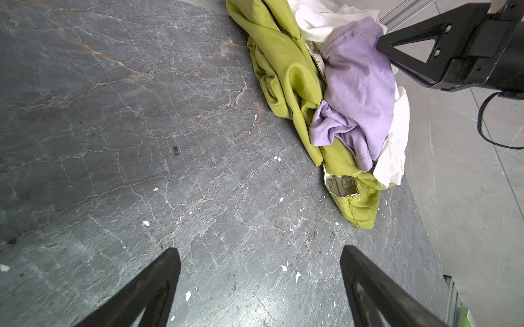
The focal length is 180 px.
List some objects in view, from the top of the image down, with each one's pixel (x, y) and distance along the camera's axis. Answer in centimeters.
1. white cloth: [316, 20]; 26.5 cm
2. olive green jacket: [292, 85]; 24.4 cm
3. purple cloth: [356, 109]; 25.3 cm
4. white cloth: [389, 168]; 31.8 cm

